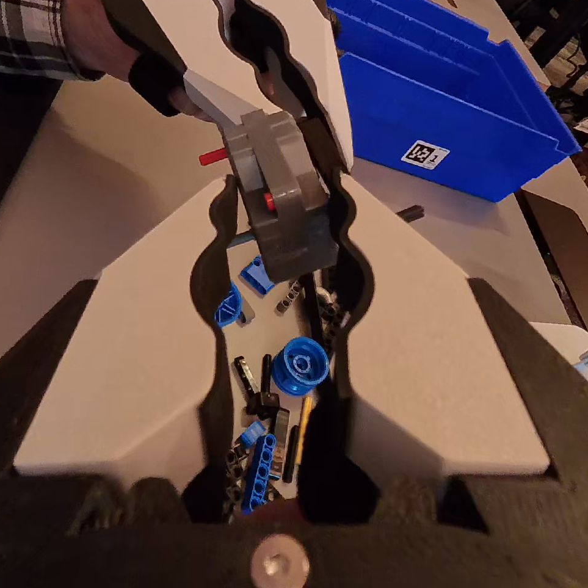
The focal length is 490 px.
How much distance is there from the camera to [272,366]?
31.5 centimetres

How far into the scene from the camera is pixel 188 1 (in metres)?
0.185

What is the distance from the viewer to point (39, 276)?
10.90 inches

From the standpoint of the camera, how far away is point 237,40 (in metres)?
0.215

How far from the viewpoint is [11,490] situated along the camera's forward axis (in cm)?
6.3

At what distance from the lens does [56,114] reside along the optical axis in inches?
13.24

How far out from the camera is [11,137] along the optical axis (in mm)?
295

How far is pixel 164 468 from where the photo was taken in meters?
0.071

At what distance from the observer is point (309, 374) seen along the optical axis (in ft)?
1.042
